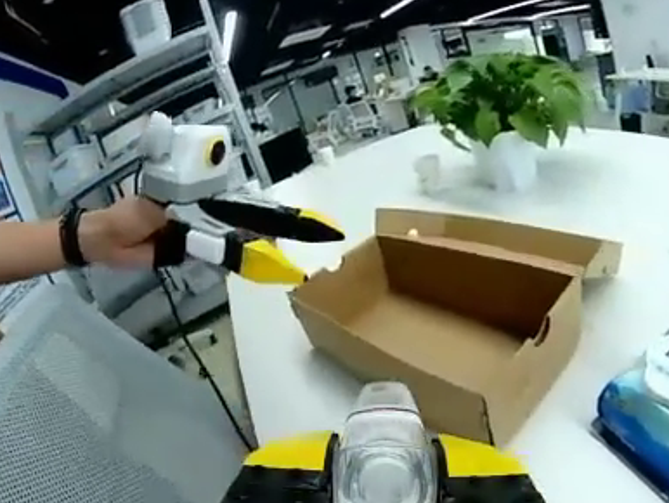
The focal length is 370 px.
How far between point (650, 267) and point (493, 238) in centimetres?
24.0

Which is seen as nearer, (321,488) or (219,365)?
(321,488)

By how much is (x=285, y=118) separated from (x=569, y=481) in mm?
6400

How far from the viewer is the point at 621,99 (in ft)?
9.122

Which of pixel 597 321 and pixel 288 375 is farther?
pixel 288 375

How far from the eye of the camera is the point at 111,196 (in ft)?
10.061

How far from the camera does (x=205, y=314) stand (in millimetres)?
2517

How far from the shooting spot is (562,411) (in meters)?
0.250

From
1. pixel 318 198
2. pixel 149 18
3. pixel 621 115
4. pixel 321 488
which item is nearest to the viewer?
pixel 321 488

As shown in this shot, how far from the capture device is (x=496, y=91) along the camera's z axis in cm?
61.2

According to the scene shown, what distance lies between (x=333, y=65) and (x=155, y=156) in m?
6.421

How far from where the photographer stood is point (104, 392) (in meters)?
0.284

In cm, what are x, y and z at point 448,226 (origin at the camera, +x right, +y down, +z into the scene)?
(18.5, -4.2, 58.0)

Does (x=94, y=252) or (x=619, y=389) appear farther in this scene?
(x=94, y=252)

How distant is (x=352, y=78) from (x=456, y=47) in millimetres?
1875

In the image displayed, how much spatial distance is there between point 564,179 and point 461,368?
56.5cm

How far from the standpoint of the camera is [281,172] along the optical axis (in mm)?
2569

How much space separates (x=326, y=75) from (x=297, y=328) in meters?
6.229

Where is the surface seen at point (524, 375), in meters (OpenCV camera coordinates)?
(0.138, 0.092, 0.233)

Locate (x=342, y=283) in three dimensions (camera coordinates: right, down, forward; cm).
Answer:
(1.0, 4.2, 48.2)

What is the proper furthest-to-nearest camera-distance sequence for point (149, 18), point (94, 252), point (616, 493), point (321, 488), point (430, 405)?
point (149, 18) > point (94, 252) > point (430, 405) > point (616, 493) > point (321, 488)

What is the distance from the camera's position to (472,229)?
53.9cm

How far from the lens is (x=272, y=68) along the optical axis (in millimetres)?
5768
